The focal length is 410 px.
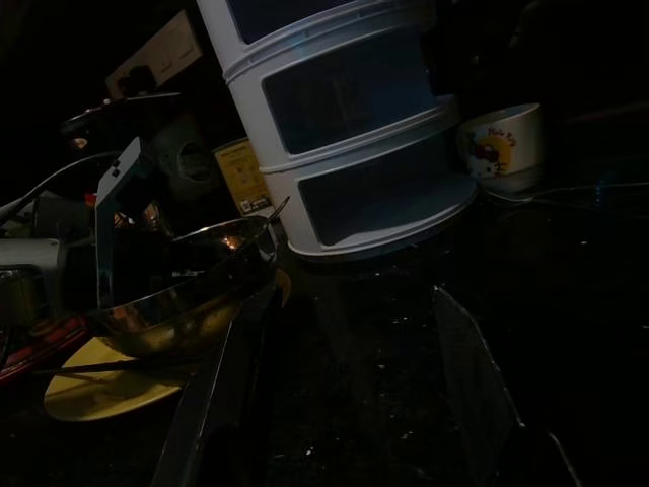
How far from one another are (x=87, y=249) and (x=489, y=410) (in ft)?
0.994

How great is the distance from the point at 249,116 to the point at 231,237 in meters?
0.127

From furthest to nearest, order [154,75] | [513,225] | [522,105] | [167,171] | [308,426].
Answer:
[154,75] → [167,171] → [522,105] → [513,225] → [308,426]

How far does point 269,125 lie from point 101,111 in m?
0.316

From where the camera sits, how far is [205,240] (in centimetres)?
39.8

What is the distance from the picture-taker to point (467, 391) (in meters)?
0.084

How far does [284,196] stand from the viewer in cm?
43.4

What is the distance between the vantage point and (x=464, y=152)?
1.500 feet

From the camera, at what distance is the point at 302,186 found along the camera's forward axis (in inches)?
16.28

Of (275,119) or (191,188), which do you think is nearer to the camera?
(275,119)

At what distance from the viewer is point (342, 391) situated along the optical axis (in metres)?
0.237

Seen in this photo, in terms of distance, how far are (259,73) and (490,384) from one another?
1.200 feet

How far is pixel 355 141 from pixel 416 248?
0.383 ft

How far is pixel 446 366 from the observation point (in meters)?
0.098

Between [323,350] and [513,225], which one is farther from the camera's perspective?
[513,225]

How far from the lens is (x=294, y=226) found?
446mm

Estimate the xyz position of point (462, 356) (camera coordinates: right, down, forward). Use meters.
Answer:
(0.030, 0.026, 0.087)

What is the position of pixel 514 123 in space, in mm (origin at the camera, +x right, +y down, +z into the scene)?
(192, -114, 411)

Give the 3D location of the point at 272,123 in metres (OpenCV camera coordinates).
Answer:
(-0.049, -0.108, 0.393)

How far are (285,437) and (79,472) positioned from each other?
5.27 inches

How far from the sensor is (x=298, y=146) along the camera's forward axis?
16.03 inches

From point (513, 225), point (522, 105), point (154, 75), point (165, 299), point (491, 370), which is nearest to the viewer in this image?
point (491, 370)
